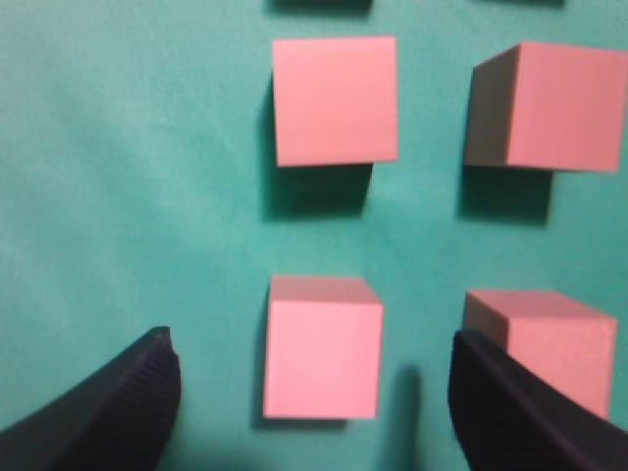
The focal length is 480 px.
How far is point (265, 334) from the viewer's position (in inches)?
6.16

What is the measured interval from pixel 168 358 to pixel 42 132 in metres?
0.081

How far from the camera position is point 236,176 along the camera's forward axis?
0.149 meters

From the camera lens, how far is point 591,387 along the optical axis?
137 millimetres

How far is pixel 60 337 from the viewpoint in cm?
15.2

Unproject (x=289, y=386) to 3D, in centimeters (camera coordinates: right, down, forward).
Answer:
(-0.7, 4.5, 12.8)

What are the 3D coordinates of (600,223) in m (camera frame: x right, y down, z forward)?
(0.092, 0.002, 0.158)

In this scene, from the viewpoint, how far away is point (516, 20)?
14.8cm

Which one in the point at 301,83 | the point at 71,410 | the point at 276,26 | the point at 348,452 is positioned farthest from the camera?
the point at 348,452

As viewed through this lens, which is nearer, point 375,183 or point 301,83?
point 301,83

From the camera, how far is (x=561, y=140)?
0.407ft

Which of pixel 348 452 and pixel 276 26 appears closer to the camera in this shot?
pixel 276 26

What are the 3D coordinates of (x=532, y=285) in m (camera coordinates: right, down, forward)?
(0.071, 0.022, 0.159)

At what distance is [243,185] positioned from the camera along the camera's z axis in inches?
5.88

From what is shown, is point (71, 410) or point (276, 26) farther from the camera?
point (276, 26)

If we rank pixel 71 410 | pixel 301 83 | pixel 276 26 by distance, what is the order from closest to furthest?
pixel 71 410 < pixel 301 83 < pixel 276 26

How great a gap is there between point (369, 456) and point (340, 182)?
0.094 meters

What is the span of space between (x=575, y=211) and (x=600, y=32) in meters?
0.056

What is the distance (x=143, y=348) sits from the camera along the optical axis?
0.102m

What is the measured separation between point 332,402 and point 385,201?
0.062 metres

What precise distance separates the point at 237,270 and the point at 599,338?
0.347 feet

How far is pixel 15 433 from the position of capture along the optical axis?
73 millimetres

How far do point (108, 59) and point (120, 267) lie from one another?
0.062 m
